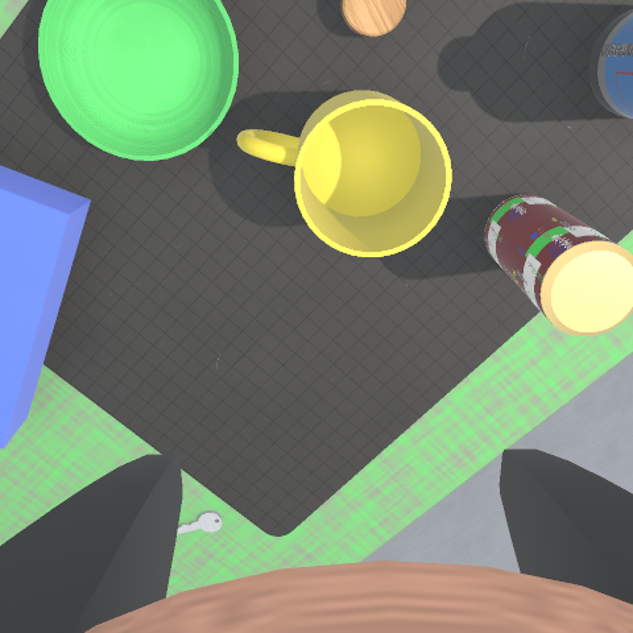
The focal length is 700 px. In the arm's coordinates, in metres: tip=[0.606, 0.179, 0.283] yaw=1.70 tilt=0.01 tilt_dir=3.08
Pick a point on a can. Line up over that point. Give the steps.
Can: at (563, 265)
Spot straight below the gripper: (317, 157)
Error right in the image: about 0.125 m
Error up in the image: about -0.038 m
Image right, in the arm's axes = (cos(yaw), sin(yaw)) = (cos(1.70), sin(1.70)) = (-0.129, 0.992)
Image up, in the arm's axes = (-sin(yaw), cos(yaw)) = (-0.992, -0.129)
Move = error right * image right + error up * image up = 0.125 * (-0.129, 0.992) + (-0.038) * (-0.992, -0.129) = (0.022, 0.129) m
Goal = tip + move = (0.606, 0.179) + (0.022, 0.129) = (0.628, 0.308) m
Length of the move = sqrt(0.022^2 + 0.129^2) = 0.131 m
Already lined up (within 0.02 m)? 0.131 >= 0.02, so no
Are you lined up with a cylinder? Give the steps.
Cylinder: at (372, 16)
Spot straight below the gripper: (317, 157)
Error right in the image: about 0.034 m
Error up in the image: about 0.085 m
Image right, in the arm's axes = (cos(yaw), sin(yaw)) = (cos(1.70), sin(1.70)) = (-0.129, 0.992)
Image up, in the arm's axes = (-sin(yaw), cos(yaw)) = (-0.992, -0.129)
Move = error right * image right + error up * image up = 0.034 * (-0.129, 0.992) + 0.085 * (-0.992, -0.129) = (-0.089, 0.023) m
Goal = tip + move = (0.606, 0.179) + (-0.089, 0.023) = (0.517, 0.202) m
Length of the move = sqrt((-0.089)^2 + 0.023^2) = 0.092 m
Lined up (within 0.02 m)? 0.092 >= 0.02, so no
